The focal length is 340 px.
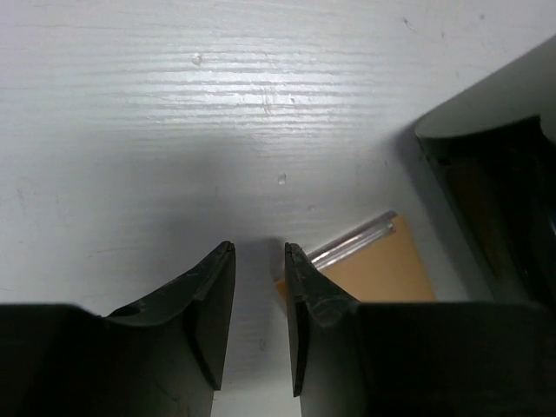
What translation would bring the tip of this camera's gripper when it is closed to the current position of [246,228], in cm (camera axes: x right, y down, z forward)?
(-0.6, -0.9, 0.6)

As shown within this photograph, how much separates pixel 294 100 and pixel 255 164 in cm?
3.2

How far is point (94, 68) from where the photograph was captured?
133mm

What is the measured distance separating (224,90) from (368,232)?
93 mm

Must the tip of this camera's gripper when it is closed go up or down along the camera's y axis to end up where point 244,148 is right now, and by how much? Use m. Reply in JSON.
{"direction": "up", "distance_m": 0.044}

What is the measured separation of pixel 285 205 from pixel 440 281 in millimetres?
94

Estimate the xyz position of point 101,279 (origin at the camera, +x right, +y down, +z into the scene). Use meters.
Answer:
(-0.075, 0.030, 0.150)

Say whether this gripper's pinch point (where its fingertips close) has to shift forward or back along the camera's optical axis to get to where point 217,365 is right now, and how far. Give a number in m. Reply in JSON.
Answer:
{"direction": "back", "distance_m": 0.045}

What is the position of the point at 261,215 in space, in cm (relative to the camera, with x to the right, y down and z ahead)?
(-0.5, 0.2, 15.5)

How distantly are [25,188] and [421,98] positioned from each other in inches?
6.91

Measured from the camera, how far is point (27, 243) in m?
0.142

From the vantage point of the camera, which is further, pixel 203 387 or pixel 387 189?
pixel 387 189

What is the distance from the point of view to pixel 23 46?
12.8 cm

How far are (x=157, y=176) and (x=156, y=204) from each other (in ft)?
0.040

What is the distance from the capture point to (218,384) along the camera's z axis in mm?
104

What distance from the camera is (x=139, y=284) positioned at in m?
0.153

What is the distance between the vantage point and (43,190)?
13.9 centimetres

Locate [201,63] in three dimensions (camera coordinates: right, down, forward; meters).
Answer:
(-0.029, -0.060, 0.138)

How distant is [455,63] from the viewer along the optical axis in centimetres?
15.5

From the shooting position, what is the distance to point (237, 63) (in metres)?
0.141

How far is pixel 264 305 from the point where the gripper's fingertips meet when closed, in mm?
33

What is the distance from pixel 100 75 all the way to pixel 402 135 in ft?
0.434

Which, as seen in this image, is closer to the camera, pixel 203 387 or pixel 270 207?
pixel 203 387

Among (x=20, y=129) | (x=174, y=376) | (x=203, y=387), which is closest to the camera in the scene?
(x=174, y=376)

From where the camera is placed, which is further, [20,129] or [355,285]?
[355,285]

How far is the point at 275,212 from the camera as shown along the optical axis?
0.156 m

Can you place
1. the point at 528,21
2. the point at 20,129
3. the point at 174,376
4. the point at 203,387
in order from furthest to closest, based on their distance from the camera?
1. the point at 528,21
2. the point at 20,129
3. the point at 203,387
4. the point at 174,376
